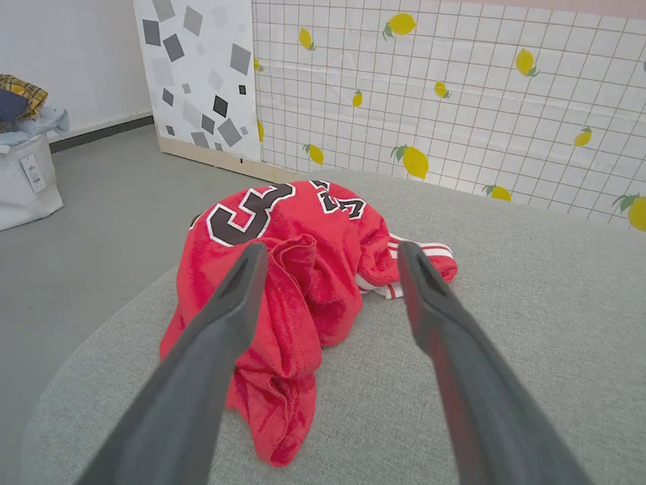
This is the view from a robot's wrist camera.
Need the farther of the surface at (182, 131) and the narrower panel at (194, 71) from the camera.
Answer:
The surface at (182, 131).
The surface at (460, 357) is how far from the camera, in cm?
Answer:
7.0cm.
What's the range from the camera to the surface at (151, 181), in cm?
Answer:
129.7cm.
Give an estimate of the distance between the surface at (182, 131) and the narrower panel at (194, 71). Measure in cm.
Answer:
27.3cm.
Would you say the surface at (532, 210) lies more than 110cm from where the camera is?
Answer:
No.
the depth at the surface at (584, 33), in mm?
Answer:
681mm.
